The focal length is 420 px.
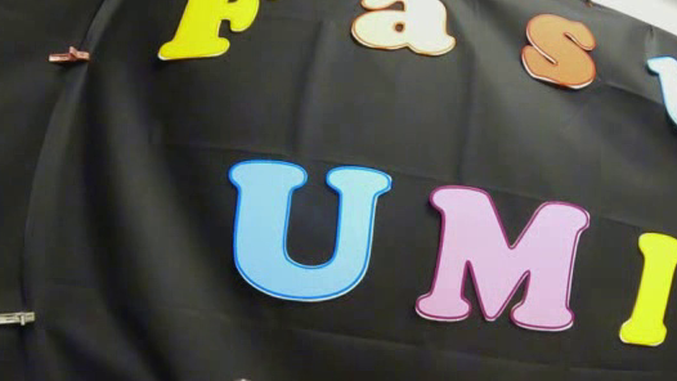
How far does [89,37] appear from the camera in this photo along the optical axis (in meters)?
0.905

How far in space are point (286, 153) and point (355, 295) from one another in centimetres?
34.7

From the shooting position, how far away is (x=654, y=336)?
609 millimetres

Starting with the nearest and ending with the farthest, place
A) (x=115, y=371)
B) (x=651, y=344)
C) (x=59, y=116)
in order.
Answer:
(x=651, y=344)
(x=115, y=371)
(x=59, y=116)

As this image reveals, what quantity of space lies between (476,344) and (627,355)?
338 mm

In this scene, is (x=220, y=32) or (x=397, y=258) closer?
(x=397, y=258)

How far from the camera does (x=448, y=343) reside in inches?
27.12

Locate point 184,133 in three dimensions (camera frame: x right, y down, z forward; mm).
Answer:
(-332, -157, 859)

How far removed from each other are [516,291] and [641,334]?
302 millimetres

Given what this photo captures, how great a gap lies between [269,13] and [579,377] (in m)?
1.137

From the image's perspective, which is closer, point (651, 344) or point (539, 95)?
point (651, 344)

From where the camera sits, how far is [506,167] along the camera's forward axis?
773 millimetres

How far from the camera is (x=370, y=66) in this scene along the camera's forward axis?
858 mm

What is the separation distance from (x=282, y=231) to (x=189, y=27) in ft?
2.084

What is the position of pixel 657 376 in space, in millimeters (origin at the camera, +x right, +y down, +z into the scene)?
(681, 384, 585)

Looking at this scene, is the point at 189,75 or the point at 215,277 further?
the point at 189,75

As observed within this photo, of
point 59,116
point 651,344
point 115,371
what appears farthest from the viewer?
point 59,116

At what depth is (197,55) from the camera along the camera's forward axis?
0.887m

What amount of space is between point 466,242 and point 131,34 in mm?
1001

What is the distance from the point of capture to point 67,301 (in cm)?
75.0

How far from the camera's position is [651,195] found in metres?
0.700

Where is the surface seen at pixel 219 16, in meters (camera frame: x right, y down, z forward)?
(-0.284, -0.512, 0.917)

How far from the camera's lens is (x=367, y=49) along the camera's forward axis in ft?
2.847
